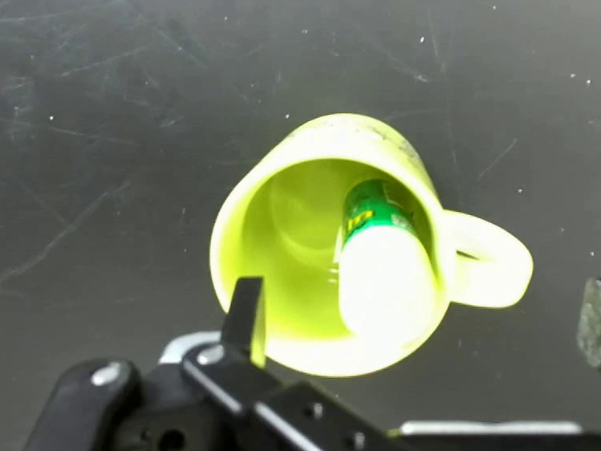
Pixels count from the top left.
What is the distance between the camera and the surface at (497, 64) (centimetres)? Roughly is fine. Leave out the unit. Answer: 27
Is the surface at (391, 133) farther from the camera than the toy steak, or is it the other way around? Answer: Can't see any toy steak
Distance, the surface at (139, 217) to the surface at (55, 430) (centimetres)? Roughly is fine. Leave out the unit. Answer: 23
If you measured straight from the surface at (272, 367) to the handle at (494, 276) with a ruler, what would you get (centimetres)? Roughly is fine. Leave out the unit. Answer: 16
